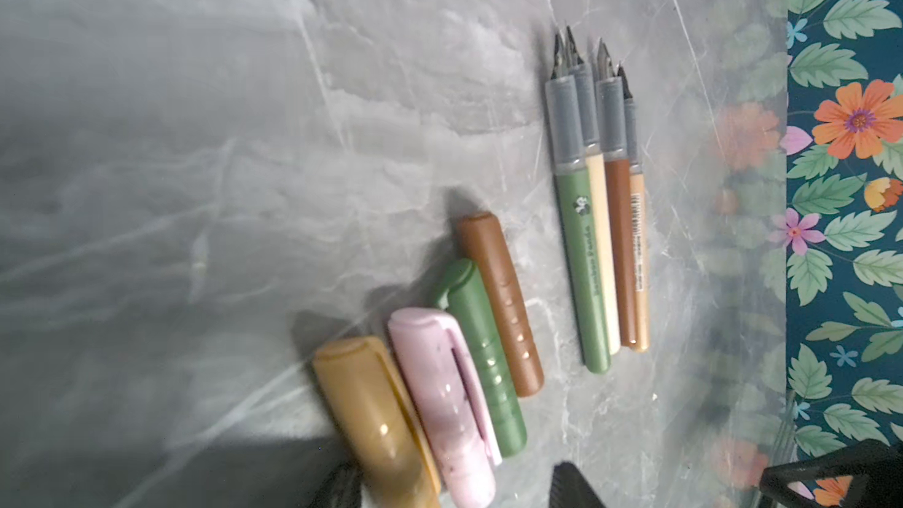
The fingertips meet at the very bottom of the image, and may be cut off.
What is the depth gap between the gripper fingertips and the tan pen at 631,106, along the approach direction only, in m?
0.126 m

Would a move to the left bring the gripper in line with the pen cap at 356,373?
yes

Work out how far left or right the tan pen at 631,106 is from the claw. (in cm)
7.8 cm to the right

